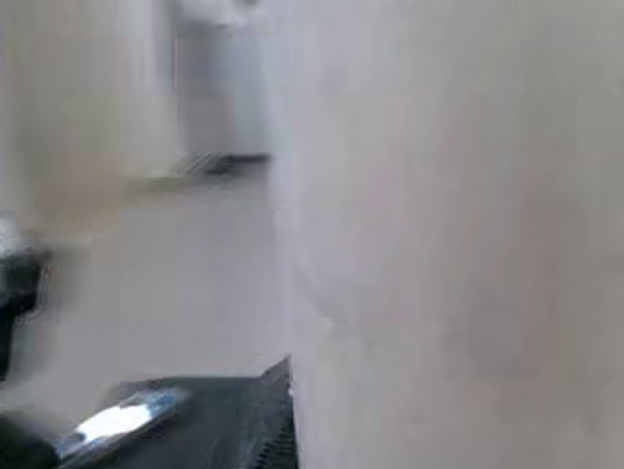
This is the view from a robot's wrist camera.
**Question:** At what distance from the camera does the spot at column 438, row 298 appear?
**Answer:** Maybe 51 mm.

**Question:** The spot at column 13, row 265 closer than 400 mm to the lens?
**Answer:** Yes

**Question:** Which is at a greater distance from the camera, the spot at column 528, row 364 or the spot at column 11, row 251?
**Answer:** I think the spot at column 11, row 251.

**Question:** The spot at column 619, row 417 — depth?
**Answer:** It's roughly 50 mm from the lens.

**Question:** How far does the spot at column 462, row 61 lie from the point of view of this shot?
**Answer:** 51 mm.

